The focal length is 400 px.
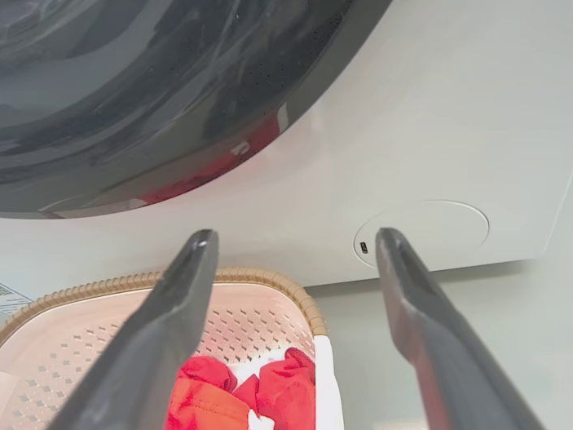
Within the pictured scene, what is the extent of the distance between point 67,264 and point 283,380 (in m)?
0.242

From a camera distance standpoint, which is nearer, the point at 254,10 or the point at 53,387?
the point at 254,10

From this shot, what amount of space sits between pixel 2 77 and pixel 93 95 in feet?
0.171

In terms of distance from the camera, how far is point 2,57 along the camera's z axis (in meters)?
0.223

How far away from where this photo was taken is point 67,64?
21.9cm

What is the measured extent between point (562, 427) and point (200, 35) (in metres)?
0.363

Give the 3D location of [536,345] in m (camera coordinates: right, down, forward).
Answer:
(0.217, 0.113, 0.327)

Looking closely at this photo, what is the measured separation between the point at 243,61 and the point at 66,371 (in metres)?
0.335

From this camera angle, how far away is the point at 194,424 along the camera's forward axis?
27.4 cm

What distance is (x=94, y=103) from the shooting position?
22.7cm

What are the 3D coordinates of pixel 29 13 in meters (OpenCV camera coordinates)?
(-0.130, -0.102, 0.212)

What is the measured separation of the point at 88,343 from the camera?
37.2cm

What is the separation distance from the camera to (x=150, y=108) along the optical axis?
0.217m

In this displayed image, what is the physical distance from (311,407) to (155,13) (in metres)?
0.238

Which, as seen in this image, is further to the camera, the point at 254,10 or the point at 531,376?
the point at 531,376

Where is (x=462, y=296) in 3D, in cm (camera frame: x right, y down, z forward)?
(17.2, 8.0, 37.8)

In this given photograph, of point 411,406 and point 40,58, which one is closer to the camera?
point 40,58

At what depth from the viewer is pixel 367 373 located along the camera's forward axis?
360mm

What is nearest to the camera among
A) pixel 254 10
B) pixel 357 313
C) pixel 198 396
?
pixel 254 10

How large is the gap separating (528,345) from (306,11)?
0.323m

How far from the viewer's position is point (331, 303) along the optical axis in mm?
416

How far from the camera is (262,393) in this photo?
0.283 metres

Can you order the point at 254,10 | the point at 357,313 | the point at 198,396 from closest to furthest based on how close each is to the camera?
the point at 254,10
the point at 198,396
the point at 357,313
